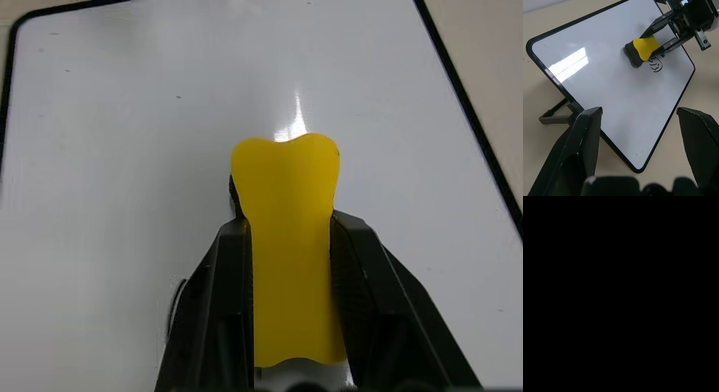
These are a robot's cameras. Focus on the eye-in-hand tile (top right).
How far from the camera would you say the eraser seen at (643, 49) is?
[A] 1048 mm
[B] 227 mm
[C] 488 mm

B

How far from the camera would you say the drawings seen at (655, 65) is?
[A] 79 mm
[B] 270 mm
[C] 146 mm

B

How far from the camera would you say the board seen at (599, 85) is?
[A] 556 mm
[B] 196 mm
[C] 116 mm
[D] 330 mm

B

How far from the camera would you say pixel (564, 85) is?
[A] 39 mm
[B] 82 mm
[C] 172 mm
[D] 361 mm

C

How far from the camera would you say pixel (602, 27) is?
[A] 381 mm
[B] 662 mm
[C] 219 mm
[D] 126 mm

C

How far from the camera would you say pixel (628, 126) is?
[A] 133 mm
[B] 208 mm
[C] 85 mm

B

